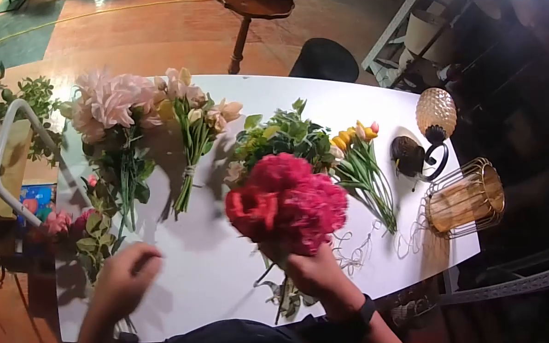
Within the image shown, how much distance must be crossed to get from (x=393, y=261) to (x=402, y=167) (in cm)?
30.8

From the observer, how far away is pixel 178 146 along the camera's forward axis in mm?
662

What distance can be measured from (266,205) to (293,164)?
55mm

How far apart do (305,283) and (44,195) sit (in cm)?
79.7

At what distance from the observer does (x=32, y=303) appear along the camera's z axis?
840 millimetres

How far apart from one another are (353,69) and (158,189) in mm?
1283

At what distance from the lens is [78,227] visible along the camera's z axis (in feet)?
1.61

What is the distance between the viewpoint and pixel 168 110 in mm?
653

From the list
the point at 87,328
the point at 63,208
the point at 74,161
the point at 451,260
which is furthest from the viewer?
the point at 451,260

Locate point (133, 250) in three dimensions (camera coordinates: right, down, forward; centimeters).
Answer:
(-18.8, 10.7, 33.6)

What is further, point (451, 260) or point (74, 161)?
point (451, 260)

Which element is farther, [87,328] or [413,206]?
[413,206]

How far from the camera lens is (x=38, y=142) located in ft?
1.86

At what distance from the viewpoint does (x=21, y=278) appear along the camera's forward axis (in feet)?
3.11

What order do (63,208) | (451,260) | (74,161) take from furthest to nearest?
1. (451,260)
2. (74,161)
3. (63,208)

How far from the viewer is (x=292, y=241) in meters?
0.26

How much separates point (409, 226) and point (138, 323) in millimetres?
789

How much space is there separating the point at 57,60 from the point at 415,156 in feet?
7.14

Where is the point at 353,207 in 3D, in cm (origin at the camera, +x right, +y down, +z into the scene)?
(22.2, 9.6, 76.3)

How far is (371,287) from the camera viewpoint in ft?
2.25

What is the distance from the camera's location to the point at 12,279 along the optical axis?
2.963 feet

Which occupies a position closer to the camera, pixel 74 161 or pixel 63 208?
pixel 63 208

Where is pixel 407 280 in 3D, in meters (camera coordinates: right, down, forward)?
(0.410, 0.312, 0.736)
